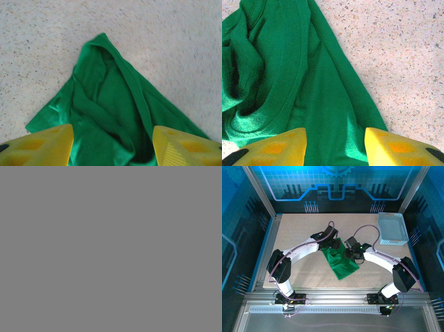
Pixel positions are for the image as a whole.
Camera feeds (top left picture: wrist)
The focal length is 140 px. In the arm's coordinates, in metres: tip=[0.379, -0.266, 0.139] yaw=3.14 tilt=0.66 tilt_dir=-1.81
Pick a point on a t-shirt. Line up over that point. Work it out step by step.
T-shirt: at (111, 86)
Spot straight below the gripper: (102, 119)
Offset right in the image ~ 0.014 m
Offset up in the image ~ 0.045 m
Image right, in the arm's axes = (cos(yaw), sin(yaw)) = (cos(3.14), sin(3.14)) = (-1.000, 0.002)
Image up, in the arm's axes = (-sin(yaw), cos(yaw)) = (-0.002, -1.000)
Move = offset right * image right + offset up * image up = 0.014 * (-1.000, 0.002) + 0.045 * (-0.002, -1.000) = (-0.014, -0.045) m
New position = tip + move = (0.379, -0.266) + (-0.014, -0.045) = (0.365, -0.311) m
Distance to move = sqrt((-0.014)**2 + (-0.045)**2) = 0.047 m
Already lined up (within 0.02 m)? 0.047 >= 0.02, so no
